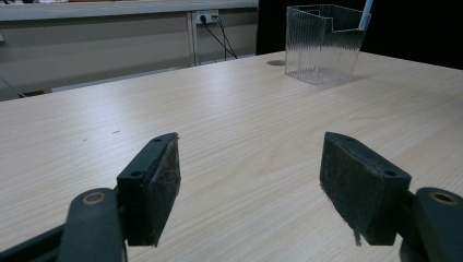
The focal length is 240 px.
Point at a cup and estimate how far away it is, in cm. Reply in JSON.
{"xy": [323, 43], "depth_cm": 36.0}
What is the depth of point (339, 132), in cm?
26.9
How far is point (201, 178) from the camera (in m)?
0.21
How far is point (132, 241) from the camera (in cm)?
7.0
